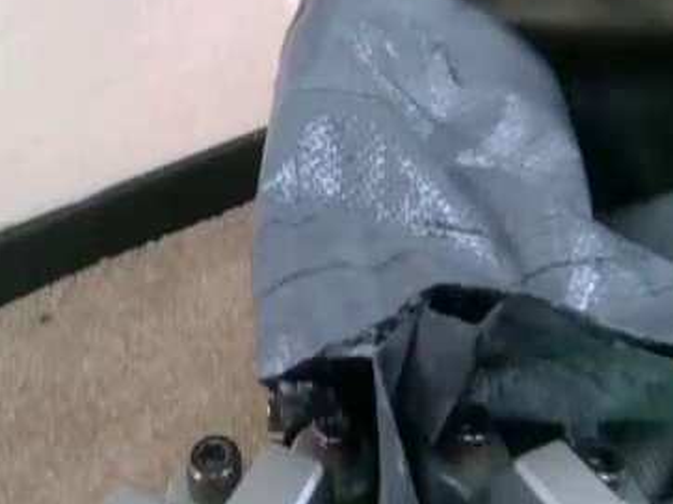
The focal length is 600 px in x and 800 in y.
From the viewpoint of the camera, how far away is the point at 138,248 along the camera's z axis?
523mm

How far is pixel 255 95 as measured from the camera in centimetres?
52.7

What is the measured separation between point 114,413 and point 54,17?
217 mm

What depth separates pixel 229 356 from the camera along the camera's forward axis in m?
0.461

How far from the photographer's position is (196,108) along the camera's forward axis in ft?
1.661

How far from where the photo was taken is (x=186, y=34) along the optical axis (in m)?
0.473

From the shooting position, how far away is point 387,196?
0.332 ft

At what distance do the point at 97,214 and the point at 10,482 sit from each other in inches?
6.94

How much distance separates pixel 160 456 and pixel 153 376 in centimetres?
5.6

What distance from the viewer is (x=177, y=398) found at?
1.431 ft

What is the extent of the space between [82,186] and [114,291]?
0.069m

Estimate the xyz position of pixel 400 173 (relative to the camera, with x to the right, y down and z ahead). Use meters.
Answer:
(0.011, -0.010, 0.102)

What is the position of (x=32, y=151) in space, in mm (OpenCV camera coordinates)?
(-234, -58, 451)

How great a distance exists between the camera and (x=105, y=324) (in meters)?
0.474

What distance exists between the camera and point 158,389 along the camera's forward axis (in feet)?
1.443

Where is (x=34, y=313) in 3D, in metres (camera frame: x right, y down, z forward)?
(-0.248, 0.038, 0.478)
